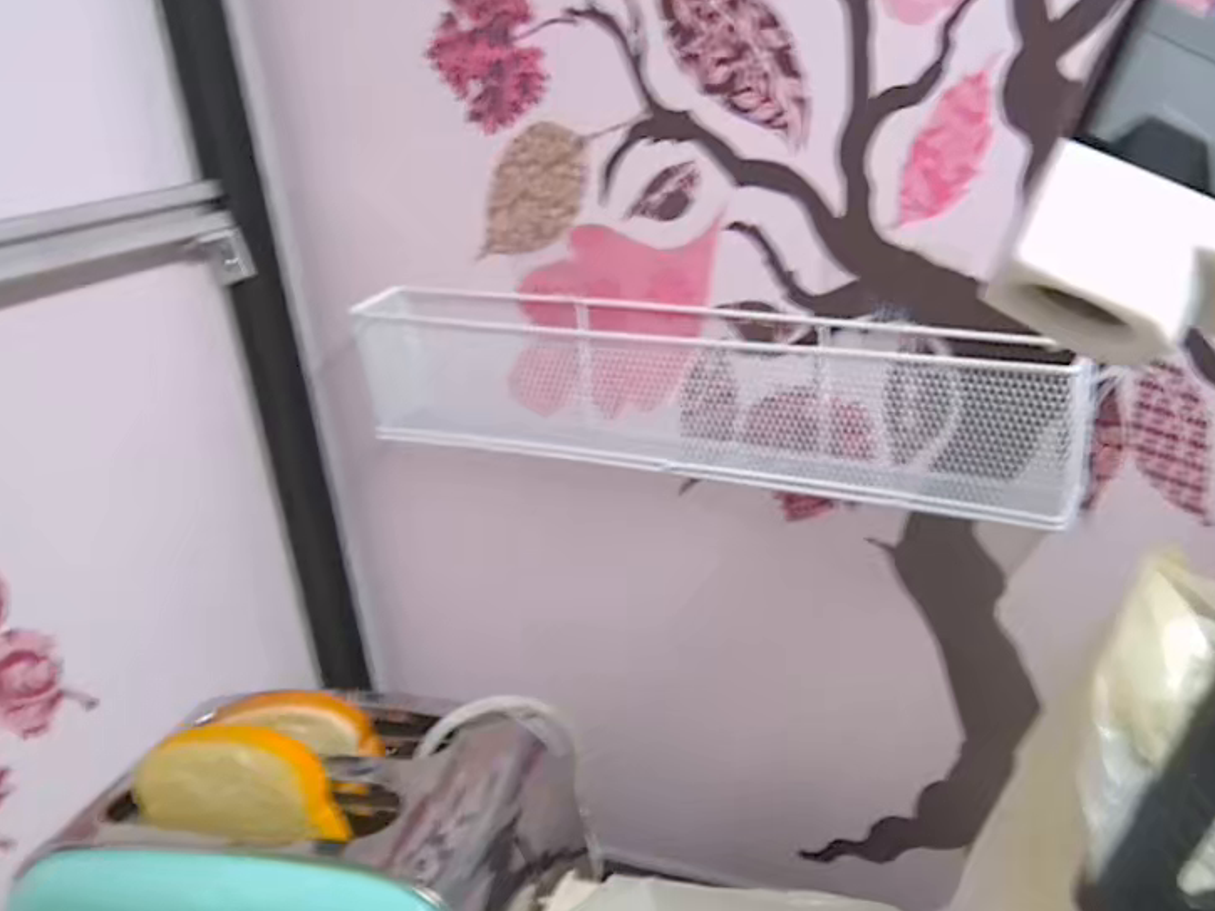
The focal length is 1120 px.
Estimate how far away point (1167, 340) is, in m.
0.180
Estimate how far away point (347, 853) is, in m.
0.493
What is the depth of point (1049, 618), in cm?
64.2
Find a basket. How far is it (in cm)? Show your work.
Location: (875, 412)
Endpoints: (708, 478), (729, 311)
Apparent span = √((729 - 708)² + (478 - 311)²) = 168 px
Actual span ≈ 9.4 cm
Distance = focal length × actual span / apparent span = 1120 × 9.4 / 168 = 62.7 cm
